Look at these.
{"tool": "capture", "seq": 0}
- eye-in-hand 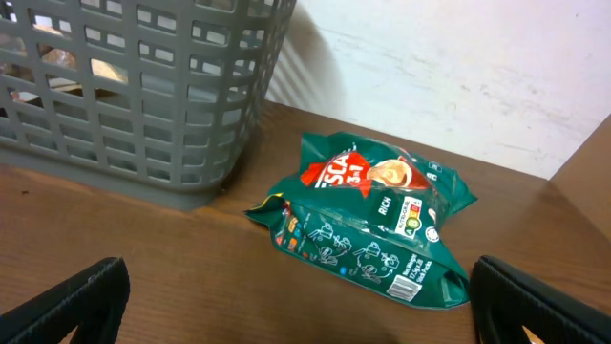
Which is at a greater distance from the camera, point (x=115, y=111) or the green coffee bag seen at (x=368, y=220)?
The green coffee bag seen at (x=368, y=220).
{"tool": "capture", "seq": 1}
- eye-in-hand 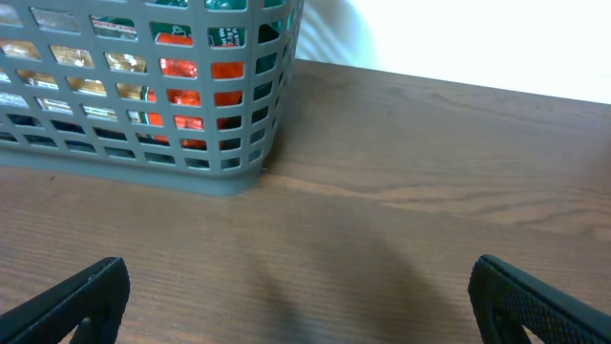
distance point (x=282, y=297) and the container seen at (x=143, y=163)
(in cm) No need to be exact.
About 18 centimetres.
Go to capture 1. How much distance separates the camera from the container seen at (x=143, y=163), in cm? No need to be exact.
About 29 centimetres.
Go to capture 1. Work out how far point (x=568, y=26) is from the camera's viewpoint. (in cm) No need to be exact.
About 50 centimetres.
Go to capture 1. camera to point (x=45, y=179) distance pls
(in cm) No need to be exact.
About 31 centimetres.
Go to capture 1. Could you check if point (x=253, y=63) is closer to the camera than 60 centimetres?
Yes.
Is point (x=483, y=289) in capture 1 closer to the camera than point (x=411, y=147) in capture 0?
Yes.
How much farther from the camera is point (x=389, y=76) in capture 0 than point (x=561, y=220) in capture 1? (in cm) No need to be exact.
24 centimetres.
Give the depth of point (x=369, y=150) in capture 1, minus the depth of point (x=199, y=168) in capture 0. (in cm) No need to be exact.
12 centimetres.
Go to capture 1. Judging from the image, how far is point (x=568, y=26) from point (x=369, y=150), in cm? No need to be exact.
About 42 centimetres.
